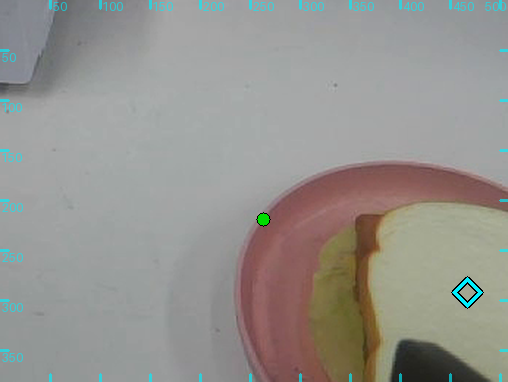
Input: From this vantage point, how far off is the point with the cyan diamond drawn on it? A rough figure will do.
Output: I'd say 371 mm.
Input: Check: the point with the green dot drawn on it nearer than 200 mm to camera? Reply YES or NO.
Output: NO
